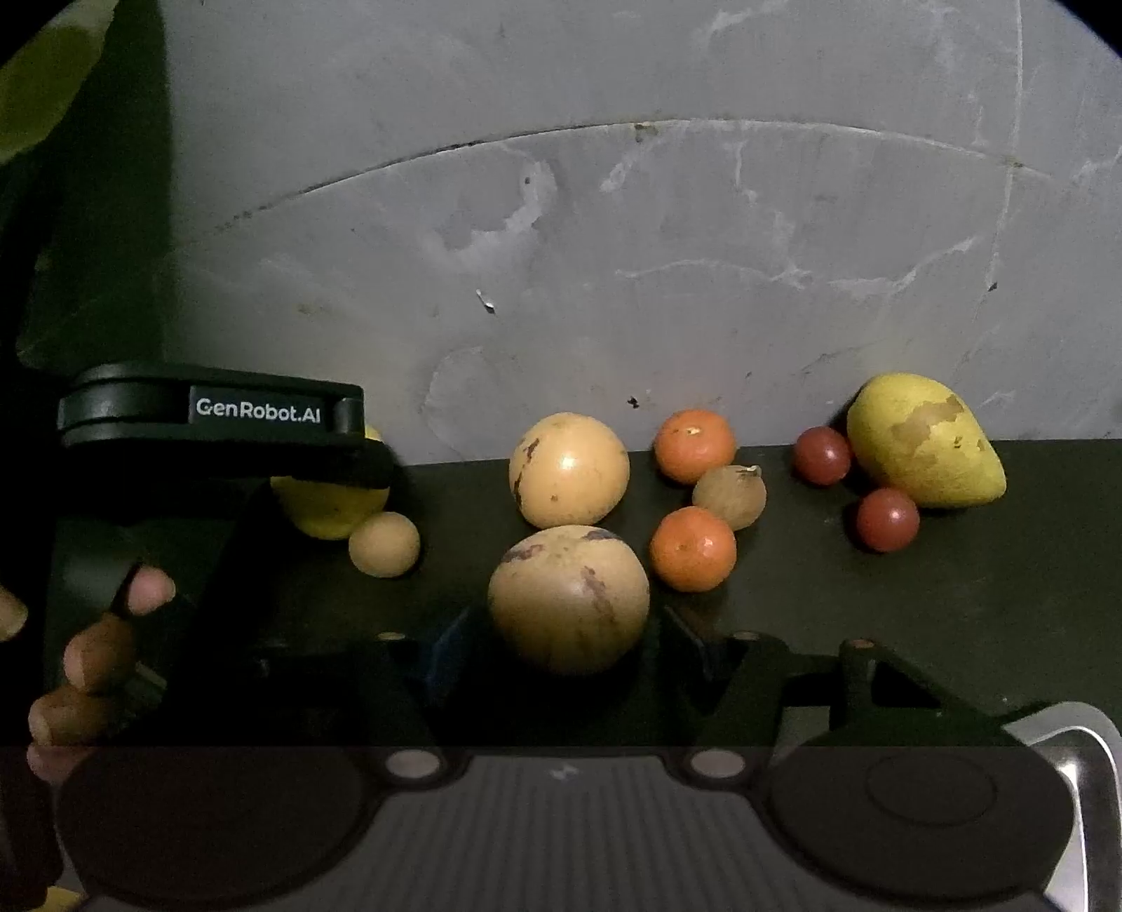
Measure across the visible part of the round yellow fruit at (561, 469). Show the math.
Physical span ≈ 4.6 cm
Edges: (508, 474), (629, 463)
Span in pixels = sqrt((629 - 508)^2 + (474 - 463)^2) = 121 px
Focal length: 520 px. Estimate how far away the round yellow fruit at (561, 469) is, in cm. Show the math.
Depth = focal length * physical span / span in pixels = 520 * 4.6 / 121 = 19.8 cm
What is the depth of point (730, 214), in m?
0.15
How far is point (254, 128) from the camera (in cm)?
13.1
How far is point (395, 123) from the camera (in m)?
0.14
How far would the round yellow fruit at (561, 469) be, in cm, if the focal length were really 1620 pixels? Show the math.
Depth = focal length * physical span / span in pixels = 1620 * 4.6 / 121 = 61.6 cm
